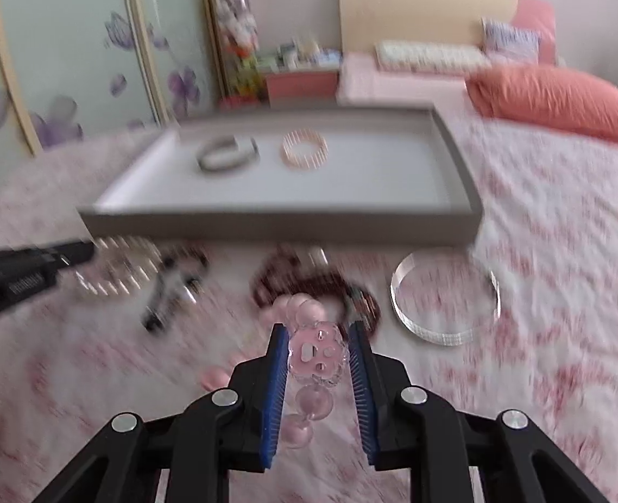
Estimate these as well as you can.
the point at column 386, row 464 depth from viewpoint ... 2.4 in
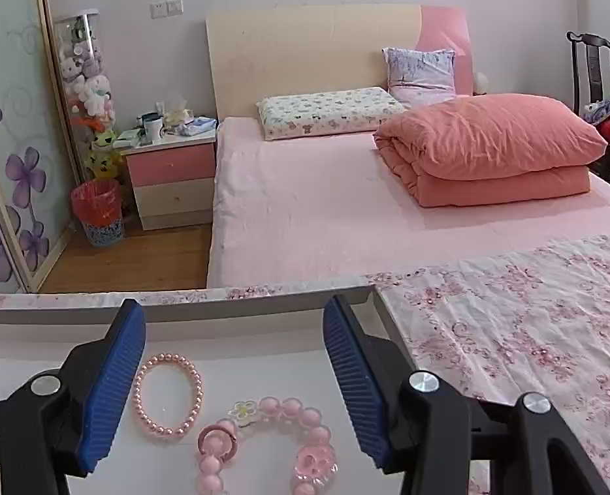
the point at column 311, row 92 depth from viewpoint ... 79.0 in
